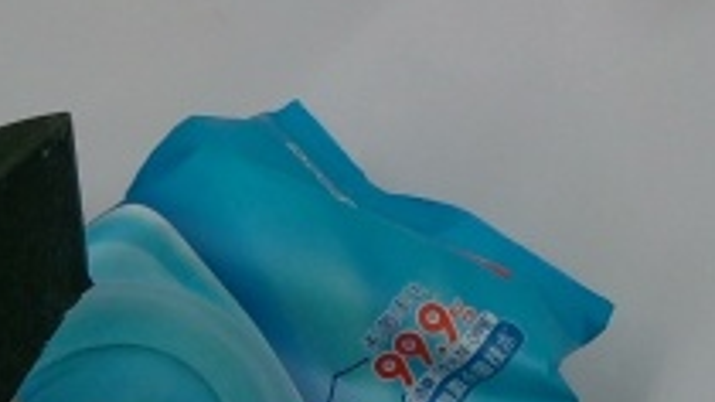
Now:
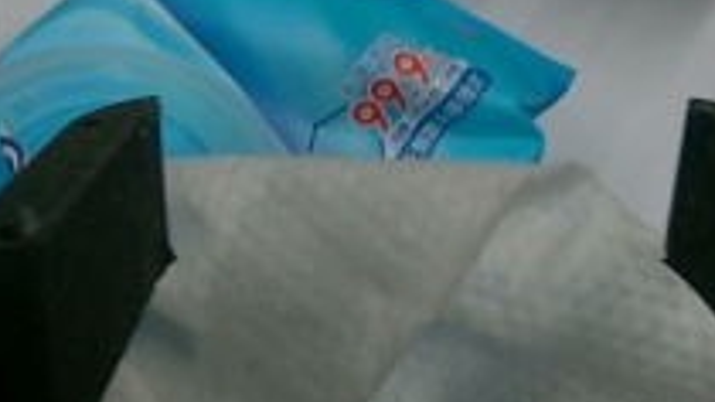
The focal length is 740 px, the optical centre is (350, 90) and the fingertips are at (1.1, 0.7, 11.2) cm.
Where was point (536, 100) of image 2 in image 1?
[569, 346]
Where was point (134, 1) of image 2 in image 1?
[158, 234]
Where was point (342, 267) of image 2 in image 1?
out of view
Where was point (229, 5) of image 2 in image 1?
[255, 241]
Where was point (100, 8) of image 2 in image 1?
[124, 240]
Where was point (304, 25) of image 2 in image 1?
[330, 267]
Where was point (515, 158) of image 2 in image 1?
out of view
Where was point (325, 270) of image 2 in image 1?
out of view
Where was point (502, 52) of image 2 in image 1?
[535, 289]
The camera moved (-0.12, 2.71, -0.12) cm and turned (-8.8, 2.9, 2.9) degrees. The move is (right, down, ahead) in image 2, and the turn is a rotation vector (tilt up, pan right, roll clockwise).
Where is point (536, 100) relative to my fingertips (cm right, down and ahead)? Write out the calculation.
Match in image 1: (569, 346)
Lens distortion: small
With the camera's turn undone = (569, 346) rotated by (8.8, -2.9, -2.9) degrees = (530, 212)
Shift in y = 212 - 100 = 112 px
Pixels from centre = 212 - 90 = 122 px
Depth = (focal length * move down - pixels from centre * move ahead) / shift = (740 * 2.71 - 122 * (-0.12)) / 112 = (2005.4 - (-14.64)) / 112 = 2020.04 / 112 = 18.0 cm
Right of the camera = (x - centre x) * depth / focal length = (536 - 350) * 18.0 / 740 = 4.5 cm
Down from the camera = (y - centre y) * depth / focal length = (100 - 90) * 18.0 / 740 = 0.2 cm
From the fingertips = (right, down, depth) - fingertips = (4.5, 0.2, 18.0) - (1.1, 0.7, 11.2) = (3.4, -0.5, 6.8) cm
Is that point where the fingertips would close? no
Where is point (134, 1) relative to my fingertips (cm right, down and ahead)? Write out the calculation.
Match in image 1: (158, 234)
Lens distortion: small
With the camera's turn undone = (158, 234) rotated by (8.8, -2.9, -2.9) degrees = (126, 130)
Shift in y = 130 - 1 = 129 px
Pixels from centre = 130 - 90 = 40 px
Depth = (focal length * move down - pixels from centre * move ahead) / shift = (740 * 2.71 - 40 * (-0.12)) / 129 = (2005.4 - (-4.8)) / 129 = 2010.2 / 129 = 15.6 cm
Right of the camera = (x - centre x) * depth / focal length = (134 - 350) * 15.6 / 740 = -4.6 cm
Down from the camera = (y - centre y) * depth / focal length = (1 - 90) * 15.6 / 740 = -1.9 cm
From the fingertips = (right, down, depth) - fingertips = (-4.6, -1.9, 15.6) - (1.1, 0.7, 11.2) = (-5.7, -2.6, 4.4) cm
Is that point where the fingertips would close? no
